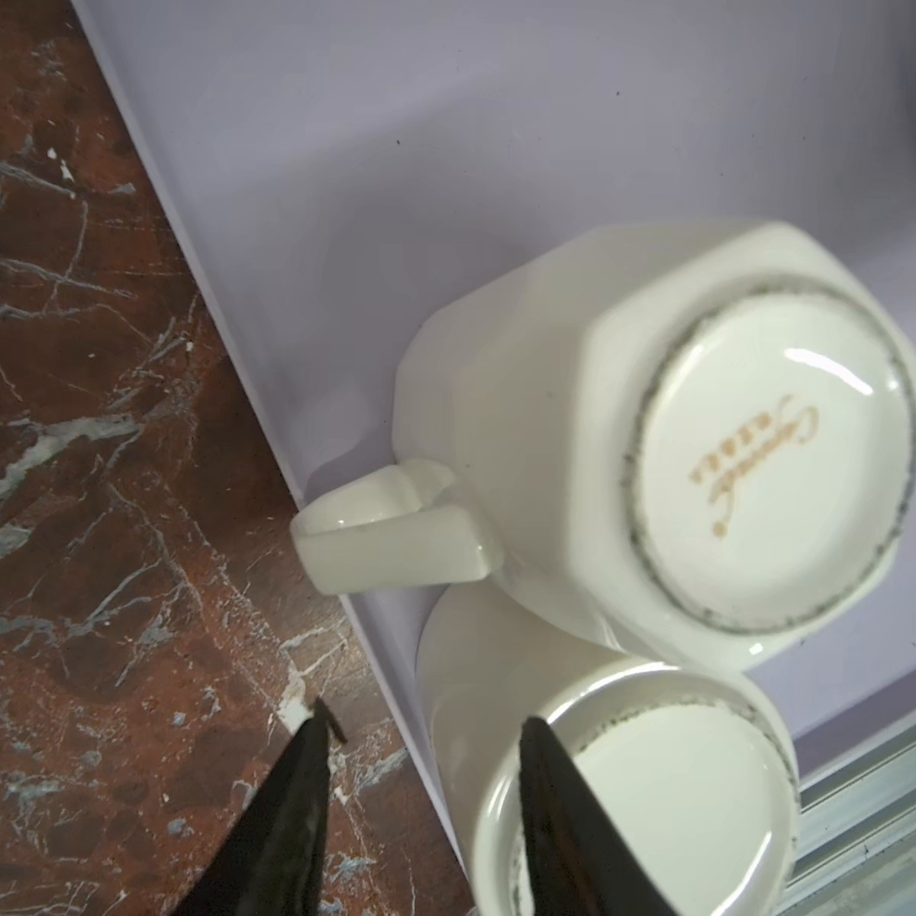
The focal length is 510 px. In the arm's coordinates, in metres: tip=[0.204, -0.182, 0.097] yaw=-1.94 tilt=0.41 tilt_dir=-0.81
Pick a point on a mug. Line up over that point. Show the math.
Mug: at (659, 411)
Spot straight below the gripper: (380, 587)
Error right in the image ~ 0.026 m
Error up in the image ~ 0.058 m
Image right, in the arm's axes = (cos(yaw), sin(yaw)) = (cos(-1.94), sin(-1.94)) = (-0.361, -0.933)
Image up, in the arm's axes = (-sin(yaw), cos(yaw)) = (0.933, -0.361)
Move = error right * image right + error up * image up = 0.026 * (-0.361, -0.933) + 0.058 * (0.933, -0.361) = (0.045, -0.045) m
New position = tip + move = (0.204, -0.182) + (0.045, -0.045) = (0.249, -0.227) m
Length of the move = sqrt(0.045**2 + (-0.045)**2) = 0.064 m
Lined up before moving (within 0.02 m)? 0.064 >= 0.02, so no
